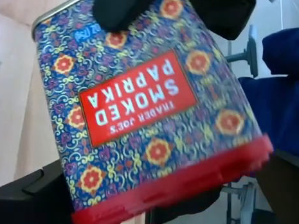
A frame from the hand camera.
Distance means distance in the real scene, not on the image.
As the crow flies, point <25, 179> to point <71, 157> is 1.6 cm.
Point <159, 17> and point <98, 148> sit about 4.8 cm from each other.
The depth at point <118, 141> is 6.5 cm.
